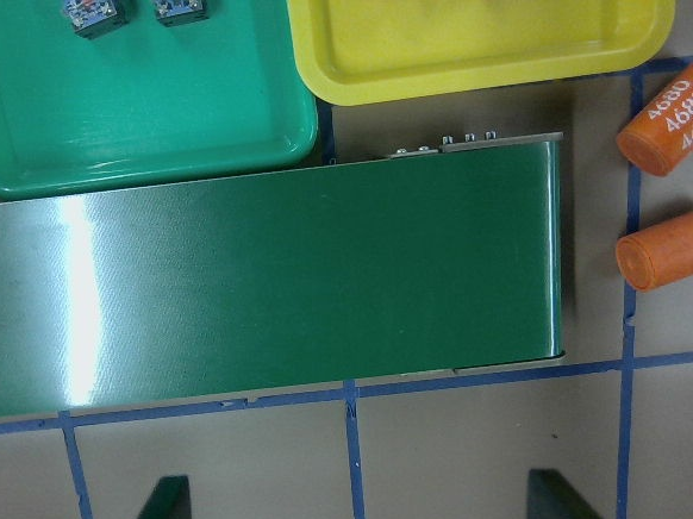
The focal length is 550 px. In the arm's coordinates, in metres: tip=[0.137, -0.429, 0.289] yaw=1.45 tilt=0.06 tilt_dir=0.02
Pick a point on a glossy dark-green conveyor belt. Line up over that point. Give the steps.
Glossy dark-green conveyor belt: pixel (374, 268)
Spot straight below the gripper: (329, 313)
Error right in the image ≈ 0.031 m
Error up in the image ≈ 0.032 m
Image right, in the arm's axes = (cos(yaw), sin(yaw)) = (cos(1.45), sin(1.45)) = (0.121, 0.993)
Image up, in the arm's axes = (-sin(yaw), cos(yaw)) = (-0.993, 0.121)
Move = error right * image right + error up * image up = 0.031 * (0.121, 0.993) + 0.032 * (-0.993, 0.121) = (-0.028, 0.035) m
New position = tip + move = (0.137, -0.429) + (-0.028, 0.035) = (0.109, -0.394) m
Distance to move = sqrt((-0.028)^2 + 0.035^2) = 0.045 m
Lined up to begin with (within 0.02 m)? 0.045 >= 0.02, so no
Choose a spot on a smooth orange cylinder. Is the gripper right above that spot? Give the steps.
Smooth orange cylinder: pixel (654, 256)
Spot straight below the gripper: (329, 313)
Error right in the image ≈ 0.242 m
Error up in the image ≈ 0.031 m
Image right, in the arm's axes = (cos(yaw), sin(yaw)) = (cos(1.45), sin(1.45)) = (0.121, 0.993)
Image up, in the arm's axes = (-sin(yaw), cos(yaw)) = (-0.993, 0.121)
Move = error right * image right + error up * image up = 0.242 * (0.121, 0.993) + 0.031 * (-0.993, 0.121) = (-0.002, 0.244) m
New position = tip + move = (0.137, -0.429) + (-0.002, 0.244) = (0.135, -0.185) m
Distance to move = sqrt((-0.002)^2 + 0.244^2) = 0.244 m
Lined up (within 0.02 m)? 0.244 >= 0.02, so no
